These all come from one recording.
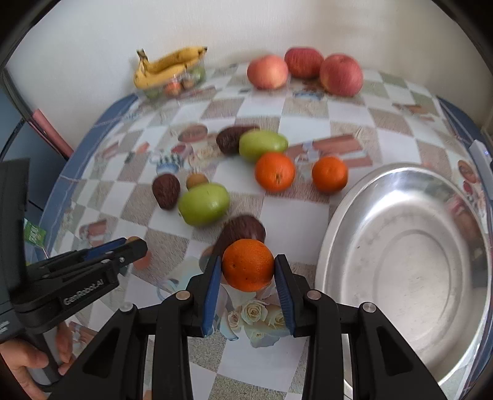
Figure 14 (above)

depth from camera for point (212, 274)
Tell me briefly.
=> Looks like 9.3 cm.
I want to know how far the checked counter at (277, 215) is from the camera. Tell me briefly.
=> Approximately 18.4 cm.
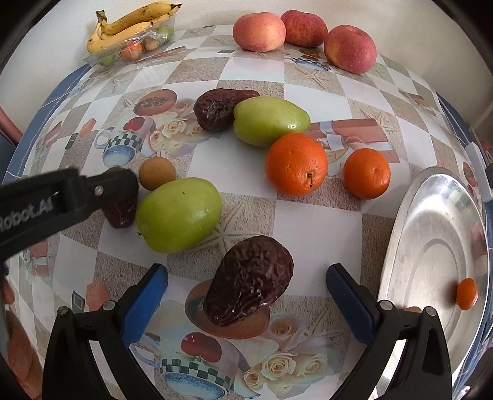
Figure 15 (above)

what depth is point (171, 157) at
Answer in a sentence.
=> That's 14.0 cm.
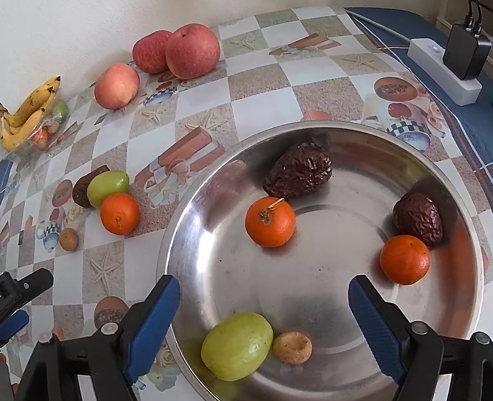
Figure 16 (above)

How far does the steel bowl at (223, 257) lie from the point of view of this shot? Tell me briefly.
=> Estimated at 19.3 cm.
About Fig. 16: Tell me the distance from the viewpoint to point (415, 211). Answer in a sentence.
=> It's about 14.2 cm away.
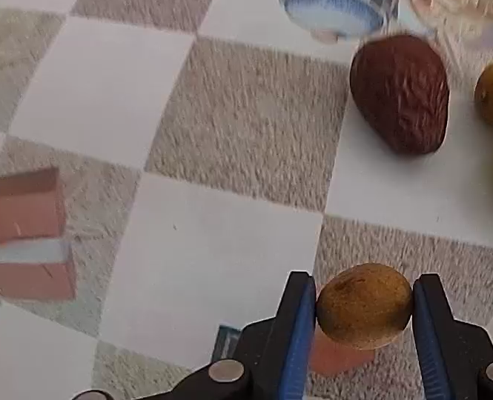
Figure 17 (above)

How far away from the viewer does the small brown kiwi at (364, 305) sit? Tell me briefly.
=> Depth: 11.5 cm.
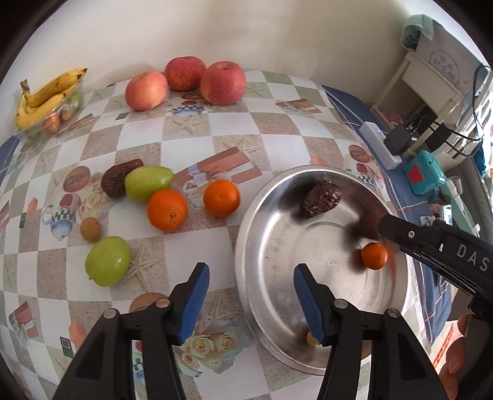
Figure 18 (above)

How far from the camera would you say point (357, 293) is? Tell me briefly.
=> 19.2 cm, roughly.
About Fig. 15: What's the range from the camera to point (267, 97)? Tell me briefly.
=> 11.2 cm or so.
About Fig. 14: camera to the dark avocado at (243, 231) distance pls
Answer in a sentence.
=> The depth is 15.3 cm.
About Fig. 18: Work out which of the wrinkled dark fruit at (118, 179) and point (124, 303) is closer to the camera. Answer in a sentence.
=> Point (124, 303) is closest.
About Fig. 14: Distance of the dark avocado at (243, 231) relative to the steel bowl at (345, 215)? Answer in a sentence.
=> That's roughly 8.4 cm.
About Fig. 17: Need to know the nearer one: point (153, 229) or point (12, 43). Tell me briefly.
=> Point (153, 229).
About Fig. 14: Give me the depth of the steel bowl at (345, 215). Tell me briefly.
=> 13.7 cm or so.
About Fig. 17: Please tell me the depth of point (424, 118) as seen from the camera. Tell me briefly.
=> Somewhere near 14.0 cm.
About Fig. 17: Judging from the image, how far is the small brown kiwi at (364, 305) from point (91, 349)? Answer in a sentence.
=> It comes to 9.5 cm.
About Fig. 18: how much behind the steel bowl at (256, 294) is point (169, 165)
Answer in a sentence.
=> That's about 4.8 cm.
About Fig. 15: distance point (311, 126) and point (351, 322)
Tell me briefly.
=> Around 14.7 cm.
